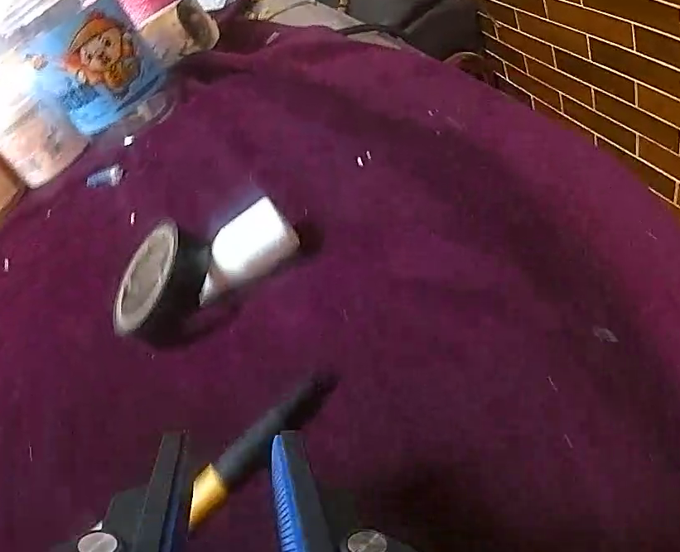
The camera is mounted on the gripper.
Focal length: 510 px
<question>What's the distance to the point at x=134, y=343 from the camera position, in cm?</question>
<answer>23.2 cm.</answer>
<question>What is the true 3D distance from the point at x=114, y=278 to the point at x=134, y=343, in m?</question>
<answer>~0.062 m</answer>
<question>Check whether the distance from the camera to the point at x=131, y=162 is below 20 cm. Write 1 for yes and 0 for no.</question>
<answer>0</answer>
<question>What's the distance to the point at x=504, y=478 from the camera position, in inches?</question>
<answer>5.5 in or so.</answer>
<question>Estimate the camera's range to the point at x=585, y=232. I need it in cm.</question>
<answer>Around 17.3 cm.</answer>
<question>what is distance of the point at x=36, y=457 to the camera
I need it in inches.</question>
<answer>7.9 in, roughly.</answer>
